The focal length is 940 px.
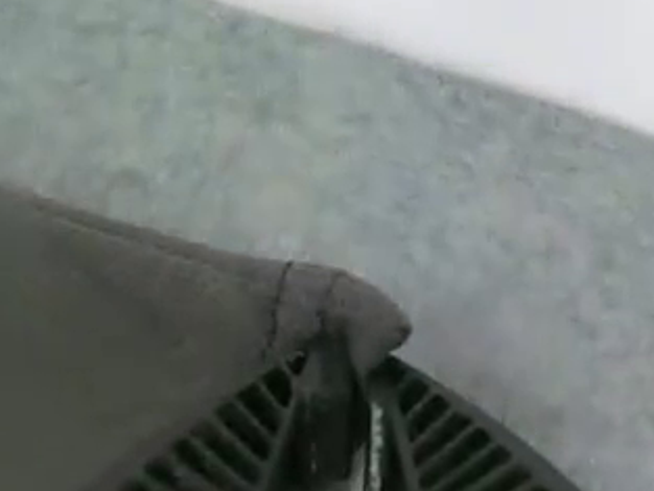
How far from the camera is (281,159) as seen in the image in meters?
0.349

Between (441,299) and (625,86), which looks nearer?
(441,299)

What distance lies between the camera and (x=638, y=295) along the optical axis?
1.194 feet

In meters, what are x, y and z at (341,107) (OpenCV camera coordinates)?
(0.006, -0.054, 0.371)

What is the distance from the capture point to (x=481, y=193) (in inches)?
14.51

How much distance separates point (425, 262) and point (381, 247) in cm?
1.7

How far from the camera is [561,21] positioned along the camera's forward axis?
39.3 cm

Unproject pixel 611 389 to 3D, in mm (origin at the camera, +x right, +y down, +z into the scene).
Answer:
(103, 53, 338)

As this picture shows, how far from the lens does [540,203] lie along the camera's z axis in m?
0.375

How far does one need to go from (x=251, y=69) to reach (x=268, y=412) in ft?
0.879

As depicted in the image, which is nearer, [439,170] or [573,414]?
[573,414]

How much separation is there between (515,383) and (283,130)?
0.415 feet

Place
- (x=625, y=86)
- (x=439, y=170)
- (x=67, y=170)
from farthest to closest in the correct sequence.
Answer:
(x=625, y=86)
(x=439, y=170)
(x=67, y=170)

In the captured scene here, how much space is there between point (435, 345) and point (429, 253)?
3.7cm

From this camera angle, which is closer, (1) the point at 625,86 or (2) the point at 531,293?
(2) the point at 531,293

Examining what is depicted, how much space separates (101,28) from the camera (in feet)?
1.171

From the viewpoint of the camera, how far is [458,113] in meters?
0.386

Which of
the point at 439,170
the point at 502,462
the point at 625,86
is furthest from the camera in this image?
the point at 625,86

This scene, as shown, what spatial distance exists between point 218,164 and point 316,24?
0.102m

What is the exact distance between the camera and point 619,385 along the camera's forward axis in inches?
13.40

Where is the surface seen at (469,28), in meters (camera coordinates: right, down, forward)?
(0.061, -0.094, 0.401)

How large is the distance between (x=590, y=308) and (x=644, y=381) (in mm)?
33

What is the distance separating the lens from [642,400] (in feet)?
1.115
